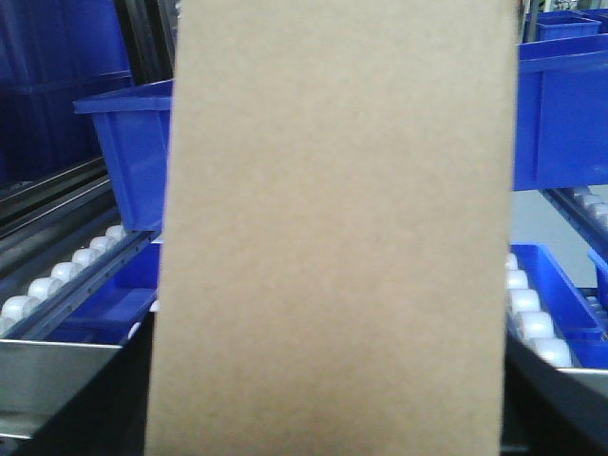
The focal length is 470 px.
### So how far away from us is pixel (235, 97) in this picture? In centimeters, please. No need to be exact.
8 cm

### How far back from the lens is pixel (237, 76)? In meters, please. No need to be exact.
0.08 m

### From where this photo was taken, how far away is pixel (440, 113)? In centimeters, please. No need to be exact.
8 cm

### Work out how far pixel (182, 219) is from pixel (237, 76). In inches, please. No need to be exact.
1 in

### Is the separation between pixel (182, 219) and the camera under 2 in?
nope

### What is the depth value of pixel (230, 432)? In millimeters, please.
80 mm

